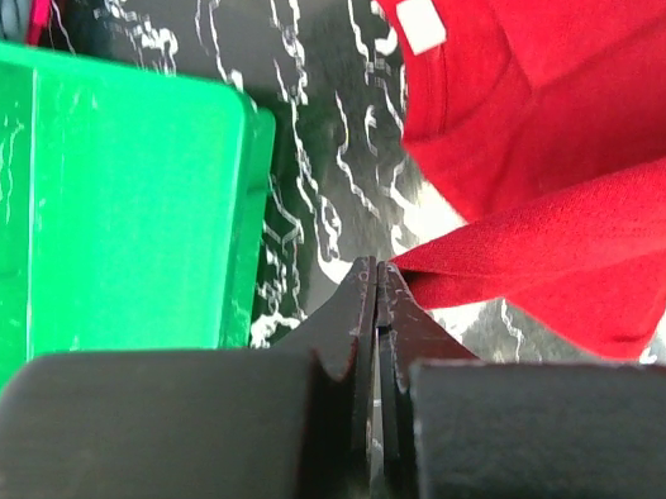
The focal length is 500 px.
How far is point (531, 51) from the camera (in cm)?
26.1
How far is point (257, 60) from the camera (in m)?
0.329
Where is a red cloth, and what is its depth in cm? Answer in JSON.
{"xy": [599, 112], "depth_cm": 25.2}
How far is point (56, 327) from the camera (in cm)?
42.8
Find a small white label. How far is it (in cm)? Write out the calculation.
Location: (422, 23)
Edges: (404, 30), (437, 15)
Apparent size = √((437 − 404)² + (30 − 15)²) = 36 px
Physical size ≈ 2.1 cm
Depth = focal length × physical size ÷ apparent size = 500 × 2.1 ÷ 36 = 29.2 cm
